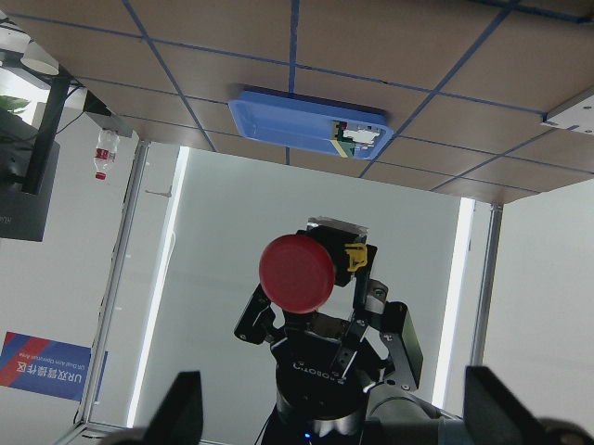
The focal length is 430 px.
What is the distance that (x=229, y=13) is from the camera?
1.908 ft

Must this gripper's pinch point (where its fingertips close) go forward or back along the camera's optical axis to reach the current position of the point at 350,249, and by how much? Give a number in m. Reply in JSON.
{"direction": "forward", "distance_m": 0.074}

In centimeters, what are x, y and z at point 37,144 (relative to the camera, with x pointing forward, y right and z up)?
(107.6, -66.7, 19.1)

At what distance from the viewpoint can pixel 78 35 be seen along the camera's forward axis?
0.725m

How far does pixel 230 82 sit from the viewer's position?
815mm

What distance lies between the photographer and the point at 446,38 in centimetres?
55.2

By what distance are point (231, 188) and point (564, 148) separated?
1.745m

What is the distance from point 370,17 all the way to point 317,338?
1.377 ft

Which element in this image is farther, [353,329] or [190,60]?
[190,60]

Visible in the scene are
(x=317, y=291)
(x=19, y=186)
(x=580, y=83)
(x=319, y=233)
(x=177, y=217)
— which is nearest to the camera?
(x=317, y=291)

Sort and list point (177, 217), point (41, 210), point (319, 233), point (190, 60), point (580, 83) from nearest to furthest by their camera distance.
point (319, 233)
point (580, 83)
point (190, 60)
point (41, 210)
point (177, 217)

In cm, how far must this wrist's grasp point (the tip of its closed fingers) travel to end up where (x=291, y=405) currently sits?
15.8

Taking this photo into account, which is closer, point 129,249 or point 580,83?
point 580,83

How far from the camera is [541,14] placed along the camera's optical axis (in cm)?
47.5

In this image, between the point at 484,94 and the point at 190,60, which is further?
the point at 190,60

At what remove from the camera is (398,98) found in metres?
0.760

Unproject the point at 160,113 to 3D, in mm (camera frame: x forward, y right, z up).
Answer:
(1091, -362, 271)

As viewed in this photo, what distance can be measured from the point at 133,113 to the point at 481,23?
2.947ft

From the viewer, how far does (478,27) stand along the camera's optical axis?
517 millimetres

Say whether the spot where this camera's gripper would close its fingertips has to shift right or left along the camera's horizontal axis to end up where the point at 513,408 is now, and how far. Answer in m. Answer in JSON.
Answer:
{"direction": "right", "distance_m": 0.047}

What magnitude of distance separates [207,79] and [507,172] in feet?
2.506

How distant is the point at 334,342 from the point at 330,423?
0.192ft

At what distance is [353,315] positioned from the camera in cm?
27.3

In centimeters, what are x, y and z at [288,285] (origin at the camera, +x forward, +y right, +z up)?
(20.2, -0.7, -3.1)

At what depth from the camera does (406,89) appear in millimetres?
717

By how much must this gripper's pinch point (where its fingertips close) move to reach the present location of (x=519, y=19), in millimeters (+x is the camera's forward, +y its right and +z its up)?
(331, 238, 290)
